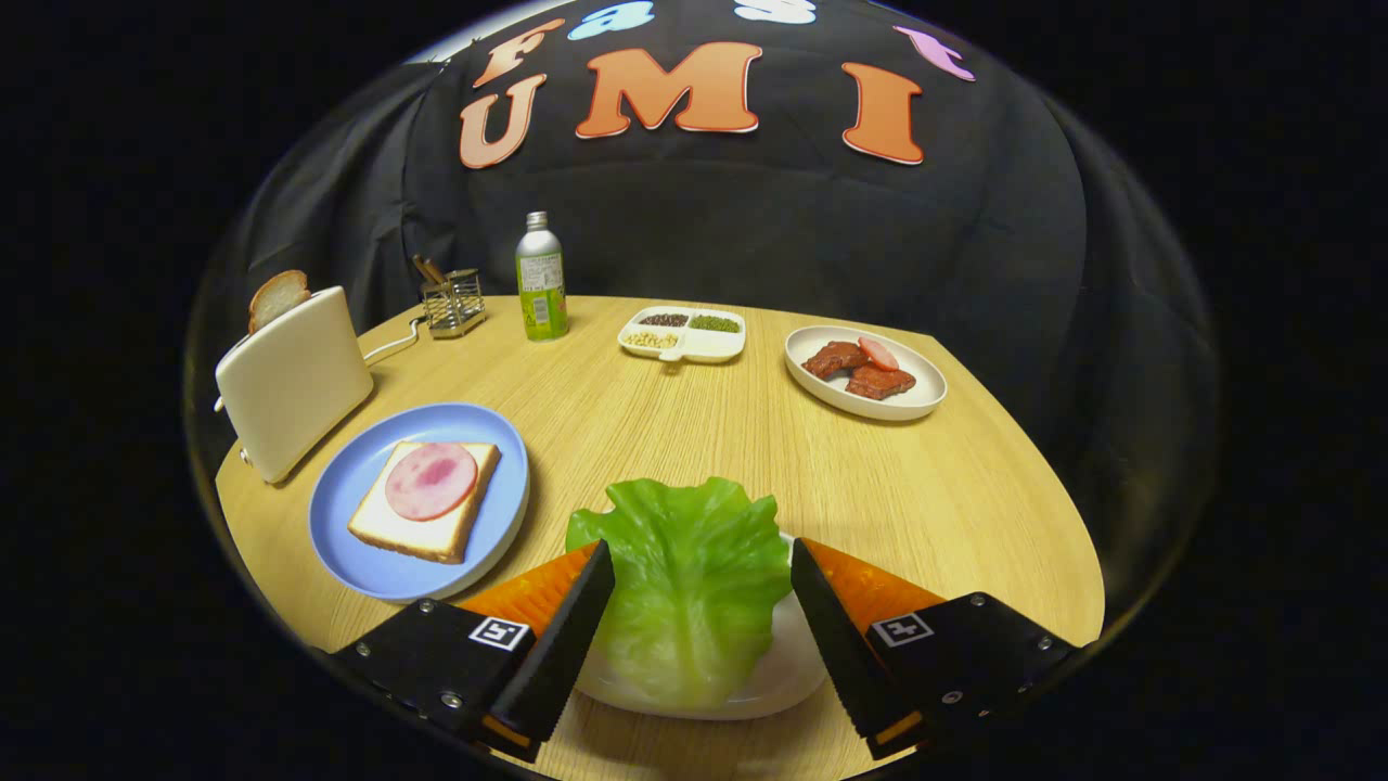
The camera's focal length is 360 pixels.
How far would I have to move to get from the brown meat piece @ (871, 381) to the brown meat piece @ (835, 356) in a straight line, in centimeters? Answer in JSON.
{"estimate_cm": 5.3}
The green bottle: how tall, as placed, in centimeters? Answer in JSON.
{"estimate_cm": 18.9}
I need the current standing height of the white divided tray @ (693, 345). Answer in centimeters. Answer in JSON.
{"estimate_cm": 1.9}
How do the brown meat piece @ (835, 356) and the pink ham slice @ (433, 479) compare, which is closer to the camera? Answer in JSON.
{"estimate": "pink ham slice"}
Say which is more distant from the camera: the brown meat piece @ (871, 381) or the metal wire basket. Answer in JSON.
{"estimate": "metal wire basket"}
